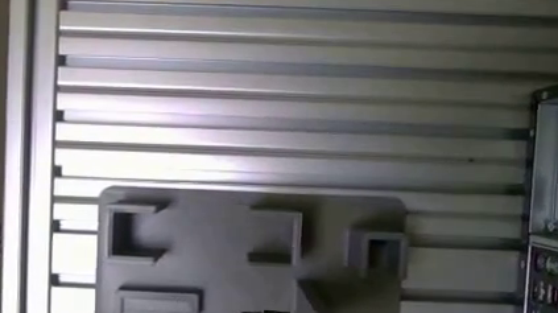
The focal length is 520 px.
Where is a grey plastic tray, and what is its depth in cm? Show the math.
Pixel: (190, 259)
Edge pixels: (96, 283), (398, 294)
Size in pixels = √((398 - 96)² + (294 - 283)²) = 302 px
Actual size ≈ 21.5 cm
Depth = focal length × actual size / size in pixels = 520 × 21.5 / 302 = 37.0 cm
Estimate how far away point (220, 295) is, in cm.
37.0
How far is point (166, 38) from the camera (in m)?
0.37
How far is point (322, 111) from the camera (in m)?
0.37
